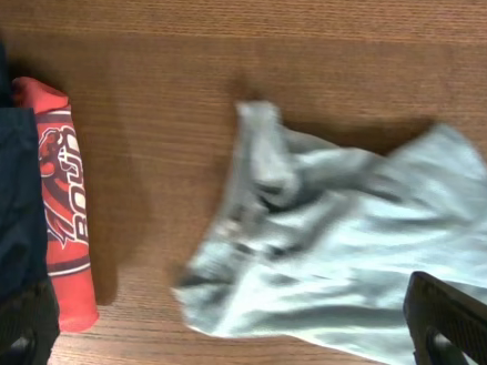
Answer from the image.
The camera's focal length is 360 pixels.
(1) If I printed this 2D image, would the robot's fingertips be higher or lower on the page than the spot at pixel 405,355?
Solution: higher
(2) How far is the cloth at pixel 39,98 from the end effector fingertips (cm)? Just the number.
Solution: 24.2
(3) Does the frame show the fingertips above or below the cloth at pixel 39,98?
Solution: below
